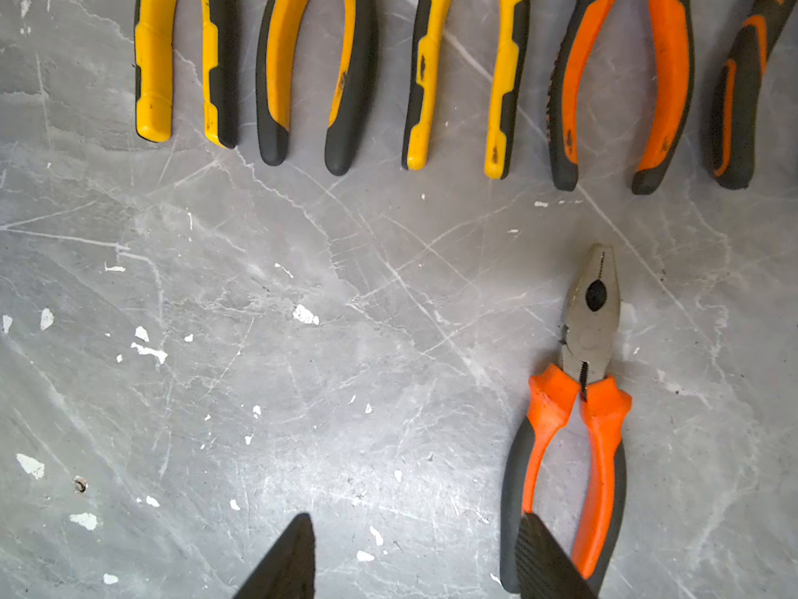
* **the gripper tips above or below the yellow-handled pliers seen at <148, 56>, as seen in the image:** Below.
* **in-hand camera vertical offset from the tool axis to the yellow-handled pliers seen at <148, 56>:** Up: 11 centimetres.
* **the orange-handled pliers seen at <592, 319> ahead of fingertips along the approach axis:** 9 centimetres.
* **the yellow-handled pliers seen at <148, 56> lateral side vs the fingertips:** Left.
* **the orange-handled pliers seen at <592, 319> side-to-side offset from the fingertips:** Right: 8 centimetres.
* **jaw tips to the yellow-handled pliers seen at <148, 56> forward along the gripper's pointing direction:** 17 centimetres.
